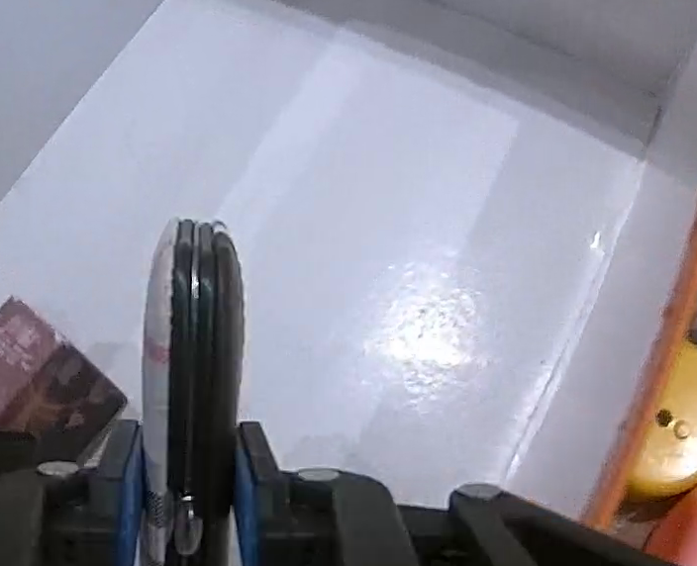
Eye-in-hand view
Operator: How far off is the plaid hard case at pixel (192,388) from whoever took this picture? Answer in millimeters.
Robot: ~116 millimetres
Operator: From the camera, how far is the gold round tin at pixel (682,423)? Answer in millimeters.
Robot: ~200 millimetres
Operator: How far is the surface at (367,409) from where the picture was taken? Answer in millimeters.
Robot: ~218 millimetres
Operator: what's the real distance the plaid hard case at pixel (192,388) to the gold round tin at pixel (682,423)
Answer in millimeters.
Robot: ~152 millimetres
